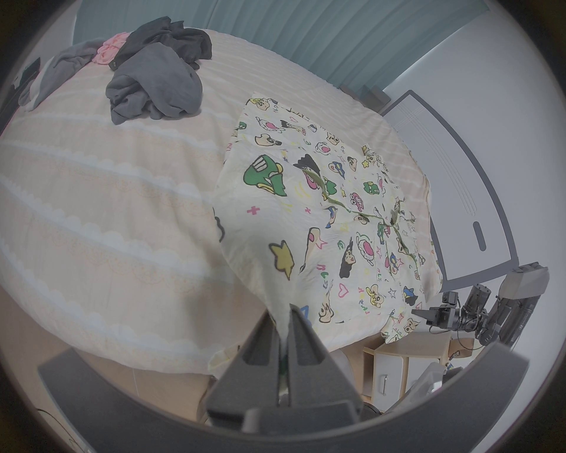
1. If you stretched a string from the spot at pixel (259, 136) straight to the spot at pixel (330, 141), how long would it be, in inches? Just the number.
8.7
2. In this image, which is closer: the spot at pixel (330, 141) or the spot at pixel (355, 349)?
spot at pixel (330, 141)
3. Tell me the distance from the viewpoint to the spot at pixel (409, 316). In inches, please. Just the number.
10.9
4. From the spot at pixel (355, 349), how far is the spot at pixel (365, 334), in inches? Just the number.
29.1
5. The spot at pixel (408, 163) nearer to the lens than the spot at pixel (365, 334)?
No.
